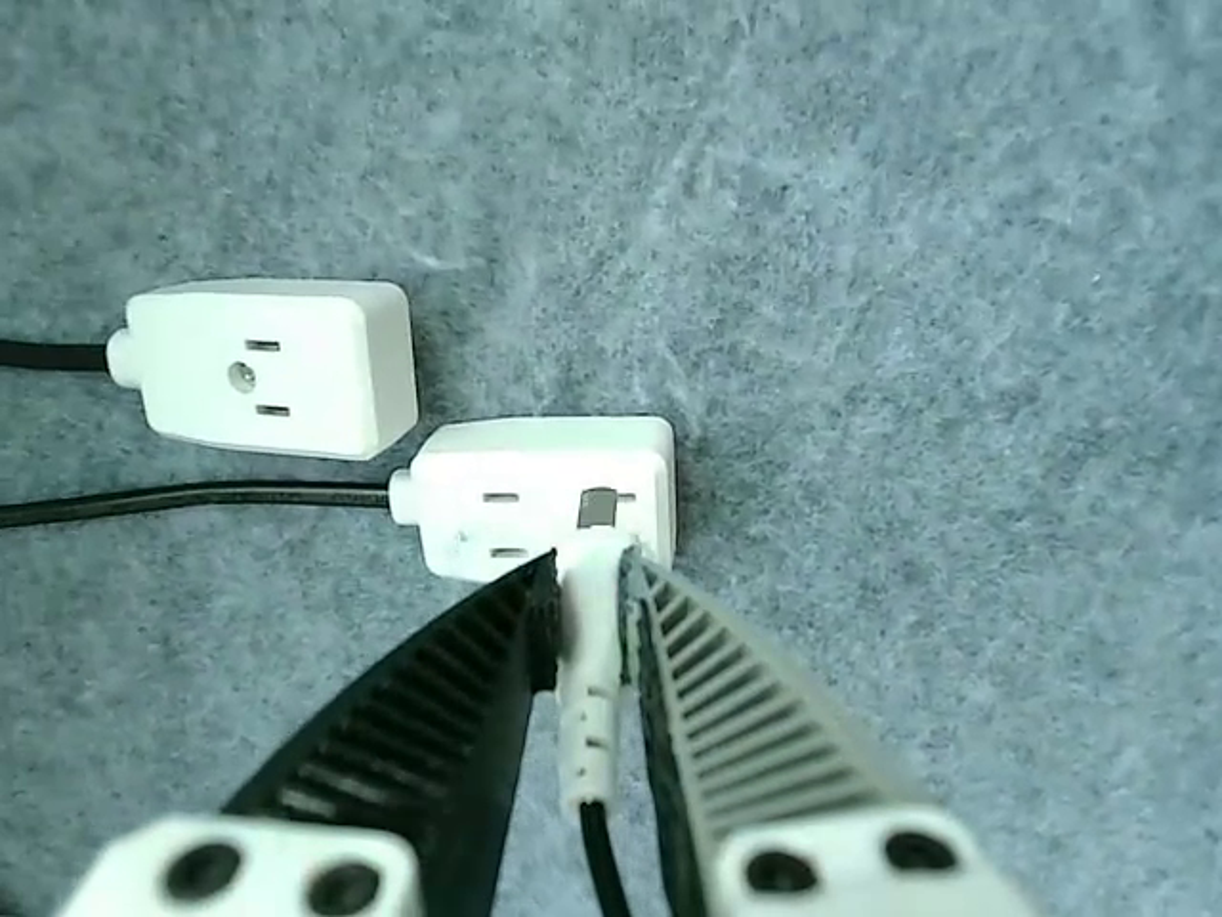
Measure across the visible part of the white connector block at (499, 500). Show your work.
Physical size ≈ 5.7 cm
Edge pixels: (392, 505), (674, 492)
Apparent size = √((674 − 392)² + (505 − 492)²) = 282 px
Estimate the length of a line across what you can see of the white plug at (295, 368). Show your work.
Physical size ≈ 5.9 cm
Edge pixels: (107, 362), (412, 372)
Apparent size = √((412 − 107)² + (372 − 362)²) = 305 px
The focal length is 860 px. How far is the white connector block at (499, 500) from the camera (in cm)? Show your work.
Distance = focal length × physical size / apparent size = 860 × 5.7 / 282 = 17.4 cm
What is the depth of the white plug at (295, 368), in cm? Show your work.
Distance = focal length × physical size / apparent size = 860 × 5.9 / 305 = 16.6 cm
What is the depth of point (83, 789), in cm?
22.6
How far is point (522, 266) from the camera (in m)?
0.167
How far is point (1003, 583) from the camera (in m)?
0.184
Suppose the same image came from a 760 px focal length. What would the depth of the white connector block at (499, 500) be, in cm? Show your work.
Distance = focal length × physical size / apparent size = 760 × 5.7 / 282 = 15.4 cm
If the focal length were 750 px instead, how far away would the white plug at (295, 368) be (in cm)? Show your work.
Distance = focal length × physical size / apparent size = 750 × 5.9 / 305 = 14.5 cm
